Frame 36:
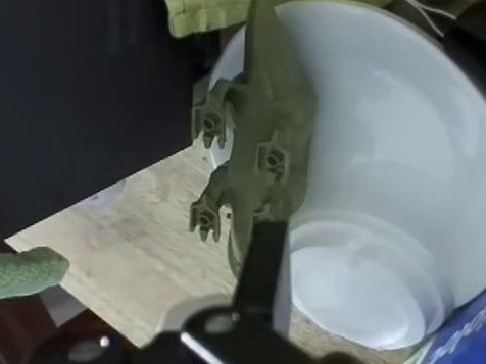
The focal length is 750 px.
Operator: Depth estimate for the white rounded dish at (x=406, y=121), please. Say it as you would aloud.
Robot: thirteen inches
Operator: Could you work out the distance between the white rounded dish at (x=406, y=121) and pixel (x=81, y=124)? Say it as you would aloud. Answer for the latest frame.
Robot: six inches
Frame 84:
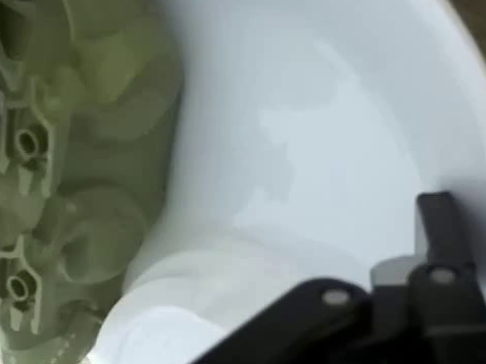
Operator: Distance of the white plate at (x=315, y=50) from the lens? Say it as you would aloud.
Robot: seven inches
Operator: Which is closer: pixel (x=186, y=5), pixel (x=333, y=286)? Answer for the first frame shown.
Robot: pixel (x=186, y=5)
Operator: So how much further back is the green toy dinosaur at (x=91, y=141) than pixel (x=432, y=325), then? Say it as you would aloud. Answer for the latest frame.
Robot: three inches
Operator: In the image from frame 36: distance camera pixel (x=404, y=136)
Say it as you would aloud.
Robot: fourteen inches
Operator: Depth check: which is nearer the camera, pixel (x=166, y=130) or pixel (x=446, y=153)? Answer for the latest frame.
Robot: pixel (x=446, y=153)
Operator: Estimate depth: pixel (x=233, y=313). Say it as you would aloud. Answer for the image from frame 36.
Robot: five inches
